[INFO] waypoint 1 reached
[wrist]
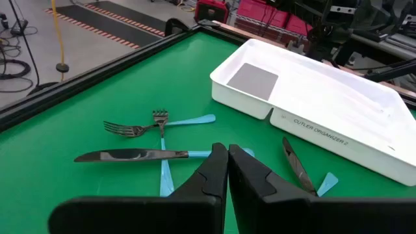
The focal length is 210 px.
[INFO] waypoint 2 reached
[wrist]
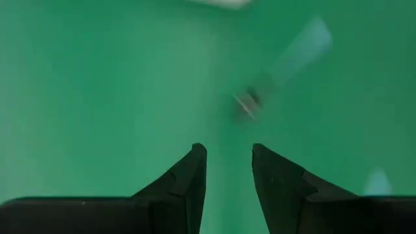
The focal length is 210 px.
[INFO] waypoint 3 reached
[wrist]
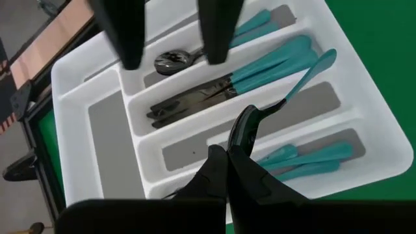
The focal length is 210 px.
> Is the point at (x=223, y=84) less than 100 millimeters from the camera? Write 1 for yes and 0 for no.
0
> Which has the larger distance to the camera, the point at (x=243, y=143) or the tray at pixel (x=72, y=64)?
tray at pixel (x=72, y=64)
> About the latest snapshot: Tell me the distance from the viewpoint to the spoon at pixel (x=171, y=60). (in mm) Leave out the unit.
293
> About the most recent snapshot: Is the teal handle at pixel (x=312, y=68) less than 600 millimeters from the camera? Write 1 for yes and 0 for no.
1
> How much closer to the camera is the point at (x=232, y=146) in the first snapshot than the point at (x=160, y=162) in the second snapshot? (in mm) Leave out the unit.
193
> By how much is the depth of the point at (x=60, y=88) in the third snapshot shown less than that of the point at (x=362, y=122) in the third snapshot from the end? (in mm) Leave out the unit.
113
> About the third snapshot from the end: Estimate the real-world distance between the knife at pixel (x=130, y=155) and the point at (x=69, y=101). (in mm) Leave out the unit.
159
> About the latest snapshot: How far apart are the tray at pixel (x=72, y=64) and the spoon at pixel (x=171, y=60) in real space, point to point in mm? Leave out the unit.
185
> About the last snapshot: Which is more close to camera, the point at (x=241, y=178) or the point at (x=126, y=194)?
point at (x=241, y=178)
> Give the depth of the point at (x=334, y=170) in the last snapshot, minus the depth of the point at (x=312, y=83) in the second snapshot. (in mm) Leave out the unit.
-63
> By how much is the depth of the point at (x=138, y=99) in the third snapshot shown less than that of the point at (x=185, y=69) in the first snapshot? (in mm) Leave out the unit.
191
